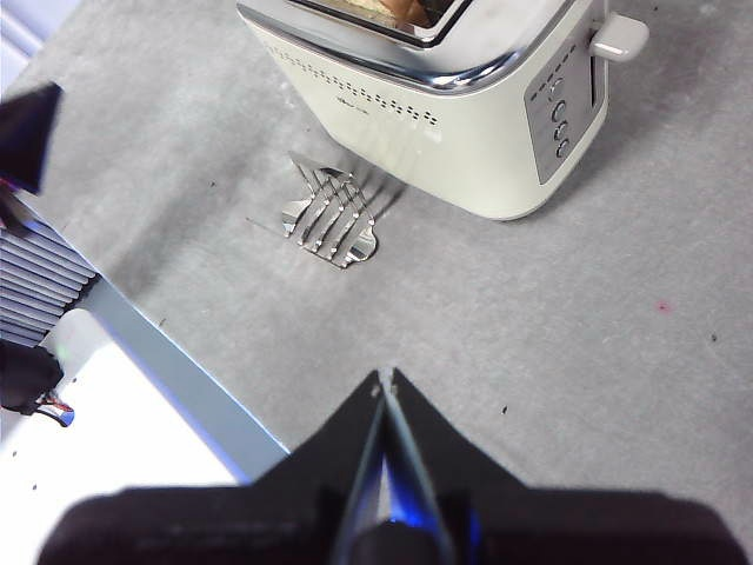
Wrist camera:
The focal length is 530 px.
To grab the rack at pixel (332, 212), do I steer left or right?
left
how far should the hand go to the side and up or down to be in front of the toaster
Give it in cm.
right by 4.6 / up by 6.1
How far is the rack from me, looking through this camera, in cm? Digits only.
50.6
In the approach direction, what's the distance between the fingertips and the toaster, in cm? Digits only.
20.5
